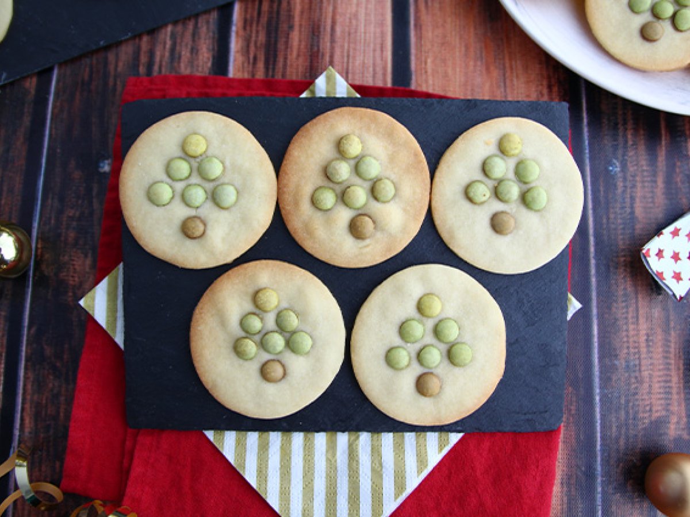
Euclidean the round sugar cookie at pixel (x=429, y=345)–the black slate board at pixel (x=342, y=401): 5 centimetres
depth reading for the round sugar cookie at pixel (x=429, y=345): 49 centimetres
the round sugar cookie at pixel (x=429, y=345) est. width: 8 centimetres
